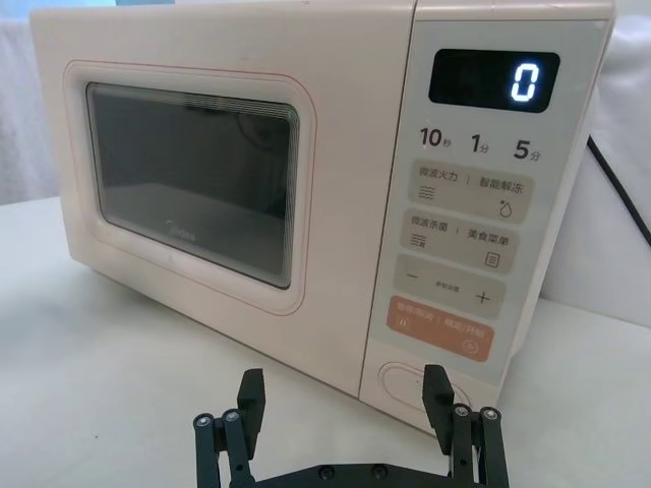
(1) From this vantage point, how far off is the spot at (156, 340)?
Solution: 34.5 centimetres.
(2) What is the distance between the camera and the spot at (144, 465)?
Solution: 23.3 centimetres.
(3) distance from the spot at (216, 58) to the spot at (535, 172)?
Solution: 20.3 centimetres.
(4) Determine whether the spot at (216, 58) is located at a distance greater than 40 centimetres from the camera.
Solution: No.
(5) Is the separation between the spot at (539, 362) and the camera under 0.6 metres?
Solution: Yes.
